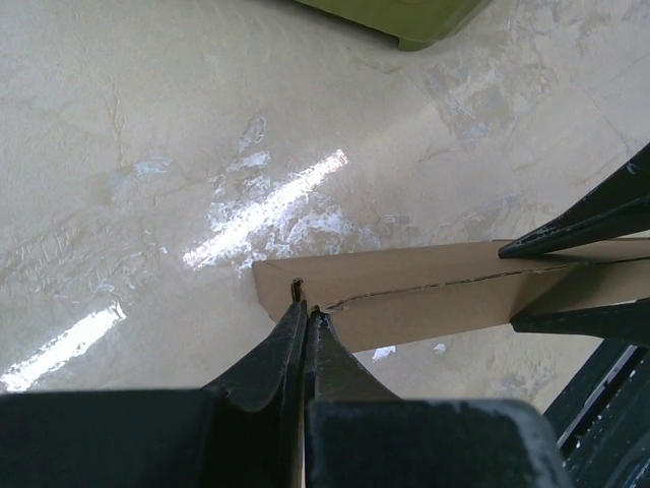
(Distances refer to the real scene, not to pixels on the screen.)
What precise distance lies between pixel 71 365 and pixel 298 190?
18.5 cm

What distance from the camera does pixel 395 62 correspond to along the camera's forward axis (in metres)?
0.333

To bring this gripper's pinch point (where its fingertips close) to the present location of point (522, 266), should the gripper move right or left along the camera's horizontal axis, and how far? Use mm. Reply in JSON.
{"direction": "right", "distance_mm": 90}

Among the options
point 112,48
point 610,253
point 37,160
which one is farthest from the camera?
point 112,48

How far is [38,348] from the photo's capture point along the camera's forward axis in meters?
0.237

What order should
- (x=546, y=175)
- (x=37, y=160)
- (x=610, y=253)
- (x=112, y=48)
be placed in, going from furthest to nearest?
(x=546, y=175) → (x=112, y=48) → (x=37, y=160) → (x=610, y=253)

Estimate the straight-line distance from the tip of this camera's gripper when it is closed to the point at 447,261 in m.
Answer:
0.093

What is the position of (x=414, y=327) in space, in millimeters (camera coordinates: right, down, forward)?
(35, 34, 166)

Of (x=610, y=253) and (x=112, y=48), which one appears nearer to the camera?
(x=610, y=253)

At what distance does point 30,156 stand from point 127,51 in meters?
0.095

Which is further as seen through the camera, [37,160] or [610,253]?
[37,160]

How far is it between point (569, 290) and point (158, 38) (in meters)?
0.302

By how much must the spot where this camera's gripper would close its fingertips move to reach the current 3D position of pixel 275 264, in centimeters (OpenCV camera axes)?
(-2.8, -1.3, 11.0)

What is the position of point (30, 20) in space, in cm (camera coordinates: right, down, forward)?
(-19.6, -14.8, 25.7)

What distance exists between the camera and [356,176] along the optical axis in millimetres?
310

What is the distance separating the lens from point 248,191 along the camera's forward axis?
0.285m

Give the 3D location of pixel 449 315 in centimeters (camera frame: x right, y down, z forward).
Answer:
(5.0, 2.9, 16.9)

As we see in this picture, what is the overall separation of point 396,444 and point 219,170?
0.273m

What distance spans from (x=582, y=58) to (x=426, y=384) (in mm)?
361

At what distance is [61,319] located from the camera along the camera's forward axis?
0.794 feet

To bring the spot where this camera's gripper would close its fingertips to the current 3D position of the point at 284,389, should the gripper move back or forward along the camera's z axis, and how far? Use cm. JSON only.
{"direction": "back", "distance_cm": 7.4}

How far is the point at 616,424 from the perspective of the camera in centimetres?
35.2

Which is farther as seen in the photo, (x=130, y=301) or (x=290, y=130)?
(x=290, y=130)

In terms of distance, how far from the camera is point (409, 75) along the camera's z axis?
335 millimetres

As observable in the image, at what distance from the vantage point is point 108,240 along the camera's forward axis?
25.5 cm

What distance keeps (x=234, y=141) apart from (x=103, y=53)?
10.4 centimetres

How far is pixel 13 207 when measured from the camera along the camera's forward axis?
0.242 m
